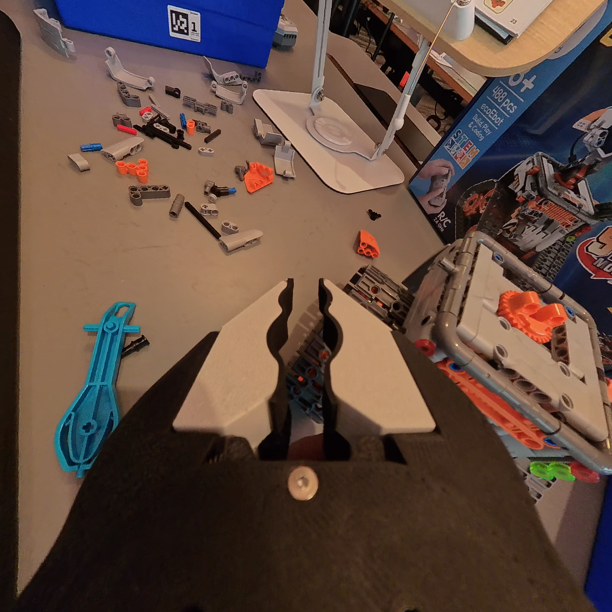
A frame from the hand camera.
Prompt: Estimate depth: the point at x=261, y=402. Tell me briefly.
Response: 0.069 m or so.

Prompt: please estimate depth for the blue bin seen at x=231, y=30
Tell me briefly.
Response: Somewhere near 0.368 m.

Prompt: Check the photo: how much farther is the point at x=313, y=132 than the printed box seen at x=529, y=165? Tell me briefly.
Response: About 0.107 m further away.

Prompt: How far off is the point at x=204, y=116 from whoever took this picture? Tell me briefly.
Response: The camera is 0.313 m from the point at x=204, y=116.

Prompt: In terms of distance from the camera, by what margin does the point at x=153, y=373 exceed the brick-built model seen at x=516, y=347? Tell me briefly.
Response: 0.053 m more distance.

Prompt: please estimate depth for the point at x=359, y=219
Tell me briefly.
Response: It's roughly 0.316 m from the lens.

Prompt: What is the distance between the camera and the point at x=61, y=267? Tell me briefly.
Response: 0.174 m from the camera.

Prompt: Say how far the point at x=261, y=402 is from the point at x=61, y=267. Tell me briefly.
Response: I get 0.194 m.

